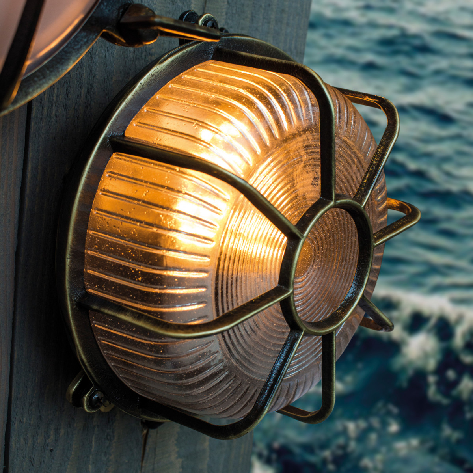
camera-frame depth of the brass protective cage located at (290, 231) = 41.4 centimetres.
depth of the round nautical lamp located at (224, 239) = 42.1 centimetres.
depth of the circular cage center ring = 45.4 centimetres.
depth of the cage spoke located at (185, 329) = 39.1 centimetres.
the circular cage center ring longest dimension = 8.1 centimetres.
